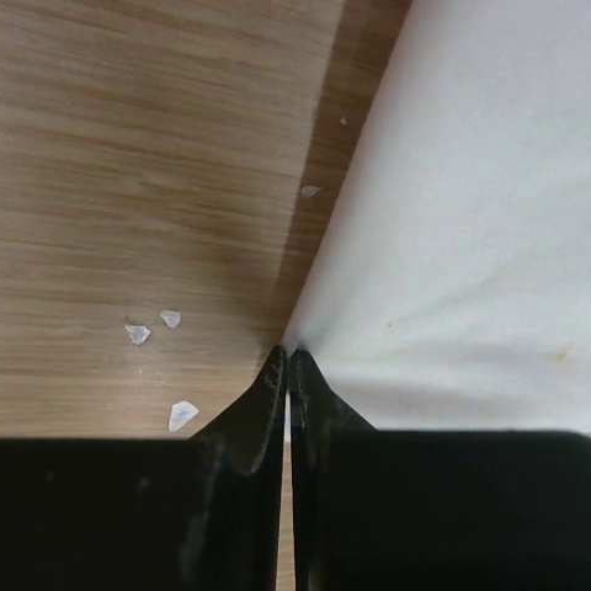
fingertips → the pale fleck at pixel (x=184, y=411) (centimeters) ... 4.2
